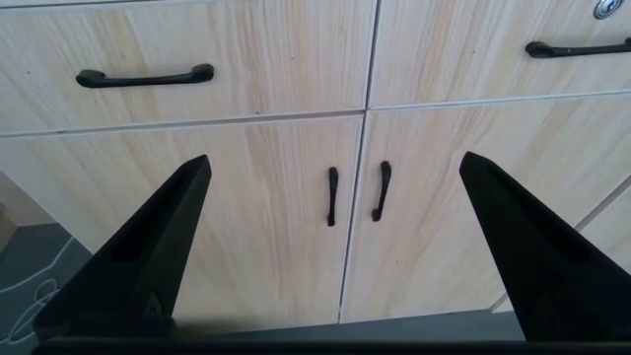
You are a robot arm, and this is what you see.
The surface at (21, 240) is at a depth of 46.0 inches.
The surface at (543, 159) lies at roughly 19.4 inches from the camera.
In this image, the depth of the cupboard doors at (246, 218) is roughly 20.7 inches.
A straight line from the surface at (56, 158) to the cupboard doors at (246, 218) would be 10.3 inches long.
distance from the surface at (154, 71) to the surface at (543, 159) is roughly 21.5 inches
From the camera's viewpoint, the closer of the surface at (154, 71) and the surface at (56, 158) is the surface at (154, 71).
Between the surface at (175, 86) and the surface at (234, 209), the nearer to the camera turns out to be the surface at (175, 86).
